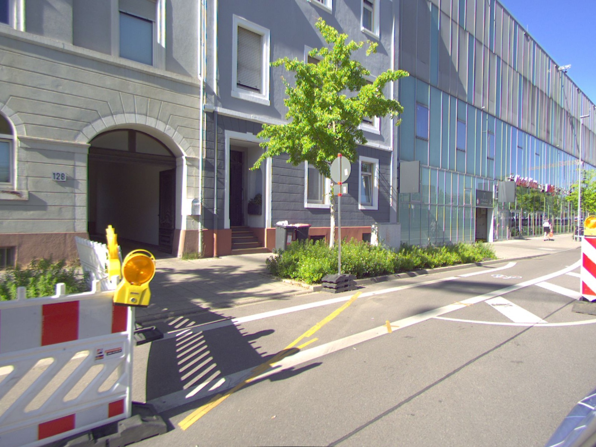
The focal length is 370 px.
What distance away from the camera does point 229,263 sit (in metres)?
10.4

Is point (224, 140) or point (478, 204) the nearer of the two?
point (224, 140)

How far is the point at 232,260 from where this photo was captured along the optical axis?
10.9 metres

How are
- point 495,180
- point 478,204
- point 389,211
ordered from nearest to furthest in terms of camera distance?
point 389,211 < point 478,204 < point 495,180

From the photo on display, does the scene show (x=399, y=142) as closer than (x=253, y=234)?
No

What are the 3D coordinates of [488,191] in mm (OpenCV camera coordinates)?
(13674, -2221, 26768)

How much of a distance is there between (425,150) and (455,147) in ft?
11.9

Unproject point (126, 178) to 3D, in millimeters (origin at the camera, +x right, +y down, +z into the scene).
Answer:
(-7523, -1908, 16071)

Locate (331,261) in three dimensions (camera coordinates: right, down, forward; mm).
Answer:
(787, 862, 8703)

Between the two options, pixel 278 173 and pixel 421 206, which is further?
pixel 421 206

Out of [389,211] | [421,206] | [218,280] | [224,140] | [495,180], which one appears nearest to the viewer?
[218,280]

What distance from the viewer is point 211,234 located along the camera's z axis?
11600 mm

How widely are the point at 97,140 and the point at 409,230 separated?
50.2ft

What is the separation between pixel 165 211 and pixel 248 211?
301 cm

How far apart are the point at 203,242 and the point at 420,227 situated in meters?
13.5

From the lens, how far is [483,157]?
85.8 ft

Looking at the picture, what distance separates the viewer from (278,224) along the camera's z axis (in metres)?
13.0

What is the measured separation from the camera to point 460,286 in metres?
8.83

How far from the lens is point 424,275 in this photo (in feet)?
35.4

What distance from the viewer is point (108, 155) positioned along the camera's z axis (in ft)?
33.2

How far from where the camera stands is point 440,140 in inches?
864

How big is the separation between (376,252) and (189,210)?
5.59 meters

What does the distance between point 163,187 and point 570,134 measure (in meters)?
47.4
